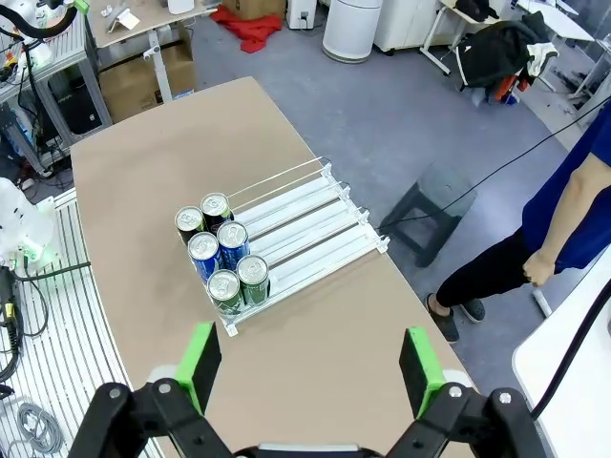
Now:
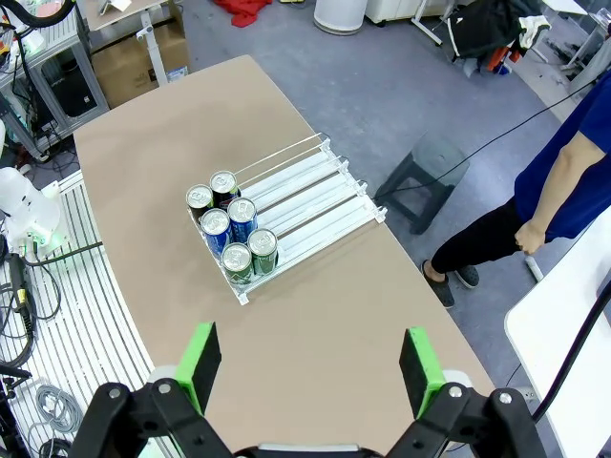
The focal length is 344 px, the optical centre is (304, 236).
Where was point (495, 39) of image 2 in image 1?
[504, 67]
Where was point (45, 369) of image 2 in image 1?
[28, 387]
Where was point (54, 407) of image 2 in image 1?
[35, 427]
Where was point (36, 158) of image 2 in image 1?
[40, 174]
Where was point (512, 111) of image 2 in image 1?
[520, 141]
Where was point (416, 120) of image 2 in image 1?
[423, 150]
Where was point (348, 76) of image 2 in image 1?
[356, 105]
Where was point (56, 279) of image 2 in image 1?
[45, 296]
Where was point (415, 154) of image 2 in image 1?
[421, 184]
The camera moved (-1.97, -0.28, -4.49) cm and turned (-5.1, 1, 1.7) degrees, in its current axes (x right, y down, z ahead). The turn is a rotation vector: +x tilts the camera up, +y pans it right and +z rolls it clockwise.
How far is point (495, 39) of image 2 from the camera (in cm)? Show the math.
Same point in image 1: (504, 67)
Lens distortion: too large to triangulate
Depth ≈ 189.7 cm
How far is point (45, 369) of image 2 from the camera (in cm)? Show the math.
Same point in image 1: (28, 387)
Lens distortion: too large to triangulate
Depth ≈ 68.4 cm
